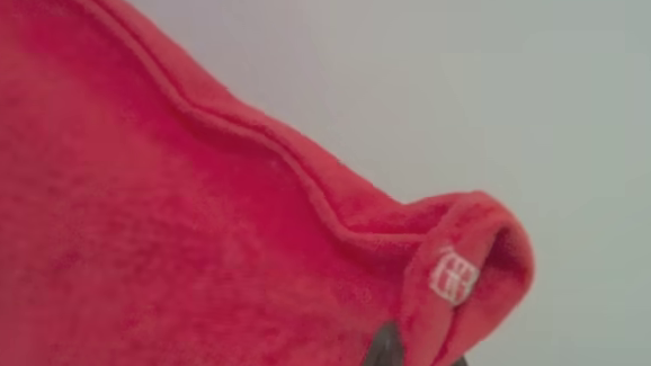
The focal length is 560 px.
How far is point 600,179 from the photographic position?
0.175m

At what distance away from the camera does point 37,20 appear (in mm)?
171

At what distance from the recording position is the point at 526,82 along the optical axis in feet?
0.581

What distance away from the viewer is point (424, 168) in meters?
0.195

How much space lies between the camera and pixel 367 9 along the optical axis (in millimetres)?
195

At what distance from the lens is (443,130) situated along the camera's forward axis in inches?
7.52

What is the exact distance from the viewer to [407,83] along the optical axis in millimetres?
197

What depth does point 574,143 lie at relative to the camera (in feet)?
0.564
